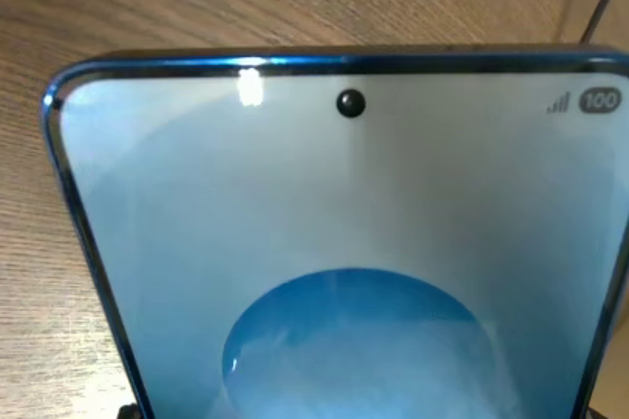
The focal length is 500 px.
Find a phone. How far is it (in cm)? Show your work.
Location: (357, 212)
Opposite edges: (99, 291), (620, 291)
Size in pixels = 620 - 99 = 521 px
Actual size ≈ 8.1 cm
Depth = focal length * actual size / size in pixels = 500 * 8.1 / 521 = 7.8 cm
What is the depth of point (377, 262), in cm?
7.6
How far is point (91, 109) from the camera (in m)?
0.07
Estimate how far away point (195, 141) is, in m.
0.07
